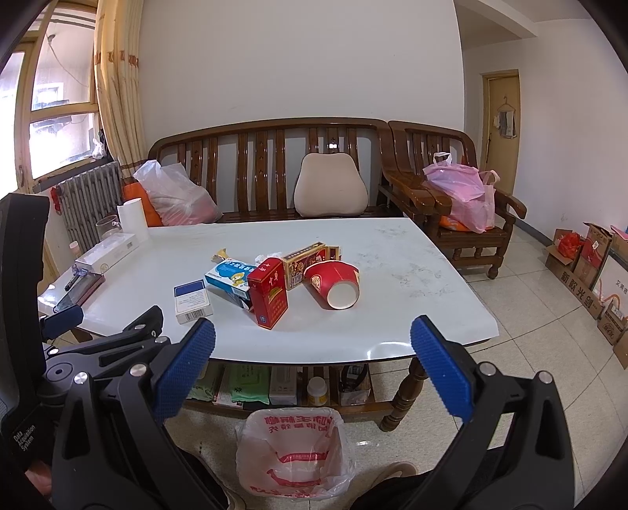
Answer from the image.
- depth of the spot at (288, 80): 124.7 cm.
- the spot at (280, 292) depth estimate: 33.3 cm.
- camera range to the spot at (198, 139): 133.8 cm.
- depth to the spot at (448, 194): 101.4 cm.
